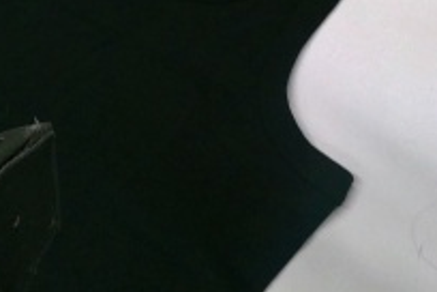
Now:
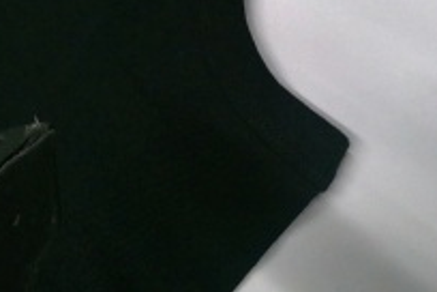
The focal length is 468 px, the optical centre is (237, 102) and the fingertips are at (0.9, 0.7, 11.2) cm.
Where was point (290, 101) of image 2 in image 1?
[314, 151]
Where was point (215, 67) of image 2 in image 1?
[269, 130]
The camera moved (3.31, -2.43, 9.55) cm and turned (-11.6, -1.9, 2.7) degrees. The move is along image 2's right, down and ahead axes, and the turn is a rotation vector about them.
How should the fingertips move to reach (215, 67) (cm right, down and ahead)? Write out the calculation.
In image 1: (269, 130)
Lens distortion: small
Corrected for the turn = (269, 130) rotated by (11.6, 1.9, -2.7) degrees = (284, 33)
Disparity in x = 284 − 215 = 69 px
Pixels from centre = 284 − 237 = 47 px
Depth = (focal length × move right − pixels from centre × move ahead) ÷ disparity = (468 × 3.31 − 47 × 9.55) ÷ 69 = (1549.08 − 448.85) ÷ 69 = 1100.23 ÷ 69 = 15.9 cm
Right of the camera = (x − centre x) × depth ÷ focal length = (215 − 237) × 15.9 ÷ 468 = -0.7 cm
Down from the camera = (y − centre y) × depth ÷ focal length = (67 − 102) × 15.9 ÷ 468 = -1.2 cm
Offset = (right, down, depth) − fingertips = (-0.7, -1.2, 15.9) − (0.9, 0.7, 11.2) = (-1.6, -1.9, 4.7) cm
If I closed now, would that point be between the fingertips? no
